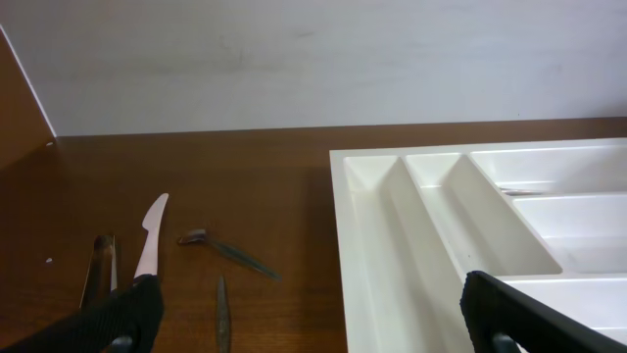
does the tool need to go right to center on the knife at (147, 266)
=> no
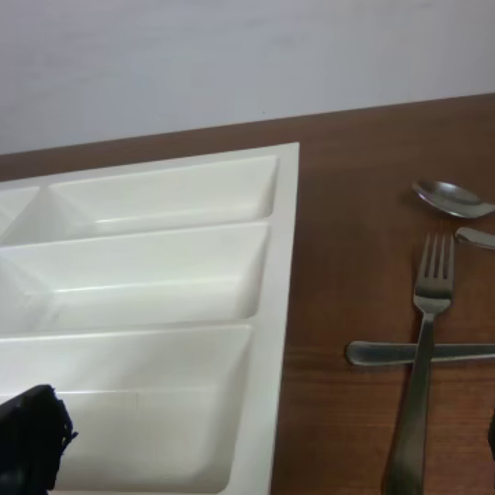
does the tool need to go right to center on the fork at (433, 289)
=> yes
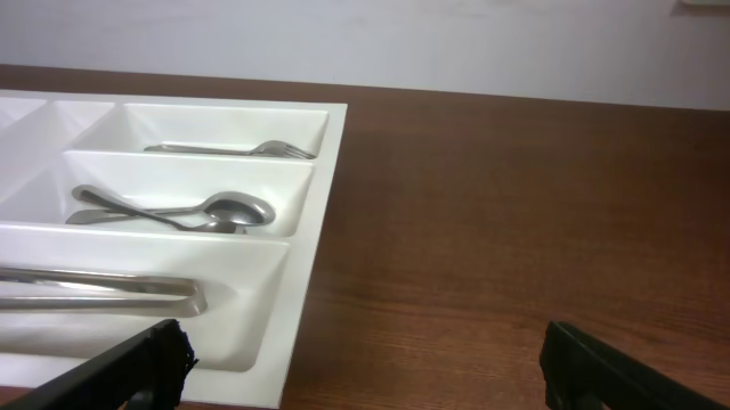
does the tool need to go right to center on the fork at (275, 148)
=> no
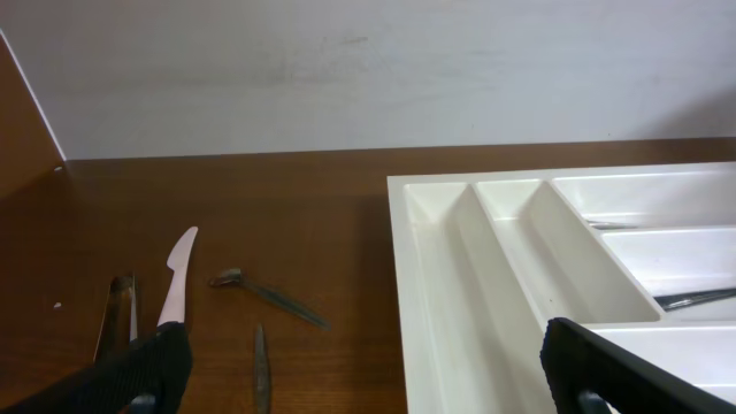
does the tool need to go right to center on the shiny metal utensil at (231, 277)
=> no
